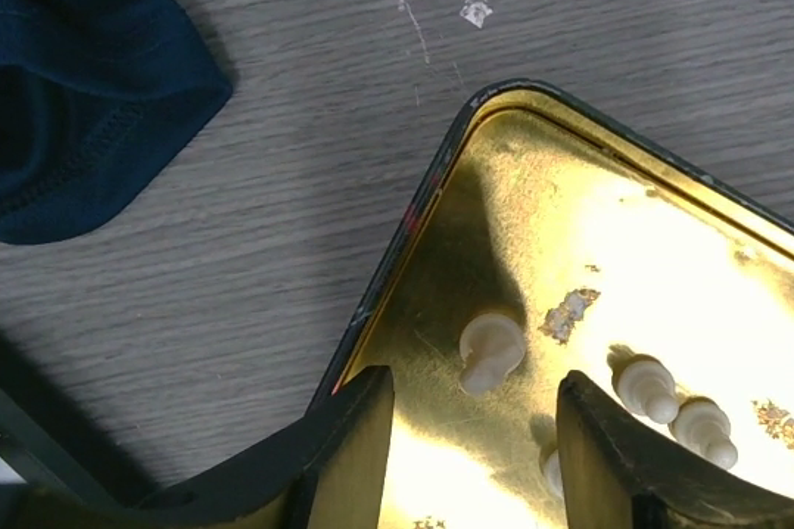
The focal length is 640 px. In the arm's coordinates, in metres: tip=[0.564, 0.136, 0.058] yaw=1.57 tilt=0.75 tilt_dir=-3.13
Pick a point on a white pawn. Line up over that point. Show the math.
White pawn: pixel (492, 339)
Going straight down, the gripper lands at: (472, 363)
Error right in the image: about 0.005 m
Error up in the image: about 0.005 m
Image right, in the arm's axes = (cos(yaw), sin(yaw)) = (cos(1.57), sin(1.57)) = (0.001, 1.000)
Image up, in the arm's axes = (-sin(yaw), cos(yaw)) = (-1.000, 0.001)
Move = error right * image right + error up * image up = 0.005 * (0.001, 1.000) + 0.005 * (-1.000, 0.001) = (-0.005, 0.005) m
Goal = tip + move = (0.564, 0.136) + (-0.005, 0.005) = (0.559, 0.141) m
Distance to move = sqrt((-0.005)^2 + 0.005^2) = 0.007 m
Already lined up (within 0.02 m)? 0.007 < 0.02, so yes
